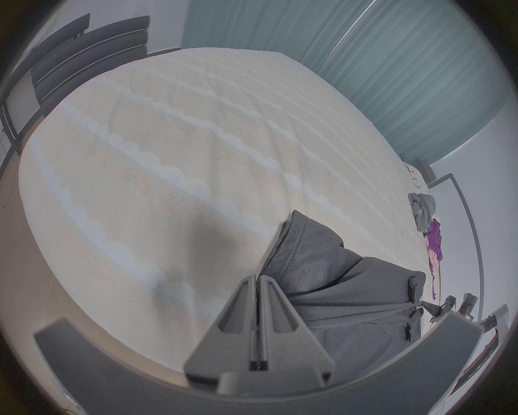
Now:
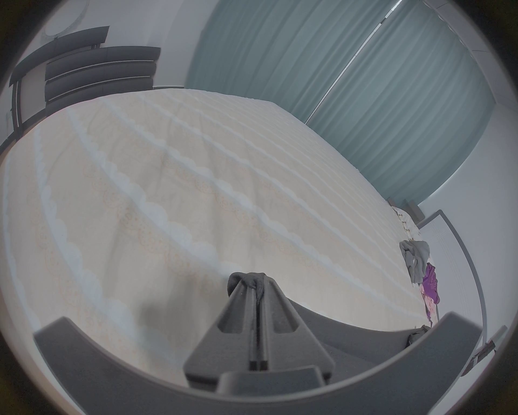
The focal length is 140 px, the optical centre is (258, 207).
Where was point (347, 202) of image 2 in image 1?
[361, 148]
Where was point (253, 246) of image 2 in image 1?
[302, 165]
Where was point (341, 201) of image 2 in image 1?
[356, 146]
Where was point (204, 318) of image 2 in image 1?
[283, 205]
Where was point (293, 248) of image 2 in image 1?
[326, 170]
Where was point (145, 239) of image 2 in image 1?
[233, 156]
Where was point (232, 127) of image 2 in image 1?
[259, 80]
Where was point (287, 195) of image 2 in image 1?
[315, 135]
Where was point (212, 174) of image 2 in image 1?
[261, 116]
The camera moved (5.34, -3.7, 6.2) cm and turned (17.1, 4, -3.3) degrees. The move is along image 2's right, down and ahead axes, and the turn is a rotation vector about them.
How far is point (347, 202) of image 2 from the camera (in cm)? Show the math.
In image 1: (361, 148)
Lens distortion: too large to triangulate
Estimated depth ≈ 34.6 cm
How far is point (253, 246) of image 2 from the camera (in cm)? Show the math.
In image 1: (302, 165)
Lens distortion: small
Corrected for the turn = (302, 165) rotated by (-17.1, -4, 3.3) degrees = (291, 210)
Disparity in x = 291 - 253 = 38 px
Pixels from centre = 291 - 258 = 33 px
Depth = (focal length * move right - pixels from centre * move ahead) / disparity = (140 * 5.34 - 33 * 6.2) / 38 = (747.6 - 204.6) / 38 = 543 / 38 = 14.3 cm
